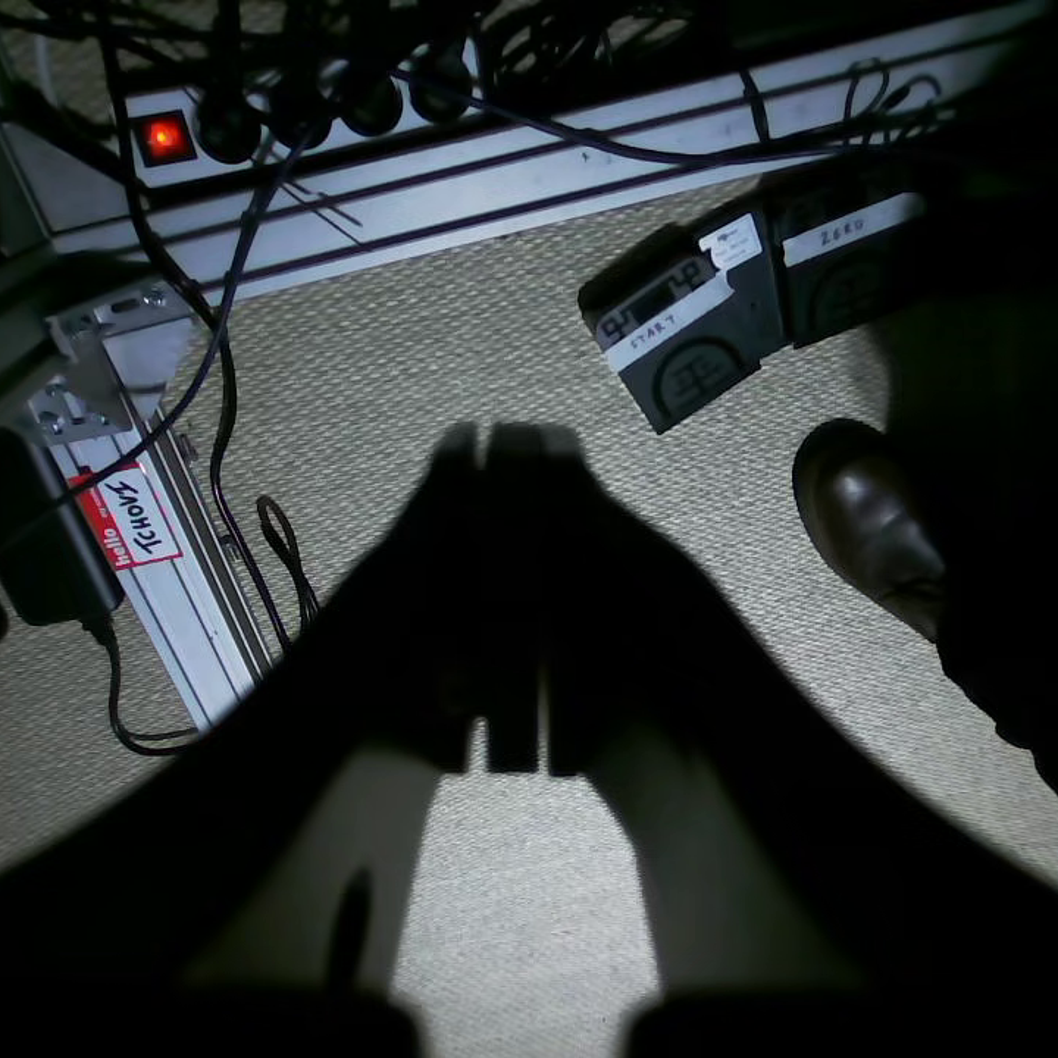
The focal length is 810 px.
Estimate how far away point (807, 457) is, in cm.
69.1
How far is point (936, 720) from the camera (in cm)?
88.5
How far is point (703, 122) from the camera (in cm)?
49.6
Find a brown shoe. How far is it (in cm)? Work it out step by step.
Location: (857, 501)
Edge pixels: (818, 428), (920, 632)
Span in pixels = sqrt((920 - 818)**2 + (632 - 428)**2) = 228 px
Actual span ~ 19.7 cm
Depth = focal length * actual span / span in pixels = 810 * 19.7 / 228 = 70.0 cm
